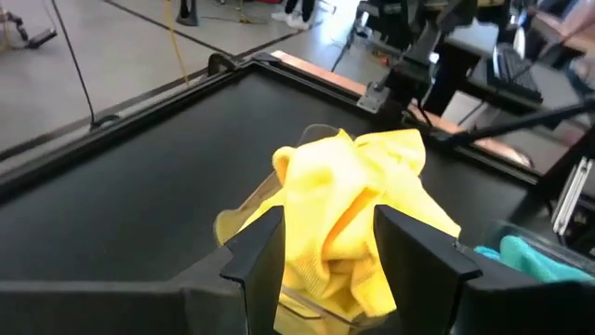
1. Measure the sideways offset of the yellow cloth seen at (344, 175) from the jaws. Tell me briefly.
Roughly 2.8cm to the right for the yellow cloth.
2. I need to know whether the teal towel seen at (517, 255) is less than 50cm from the hand's fingertips.
yes
3. how far do I still have to push forward to be even with the yellow cloth
Tell me briefly.
14.7cm in the pointing direction.
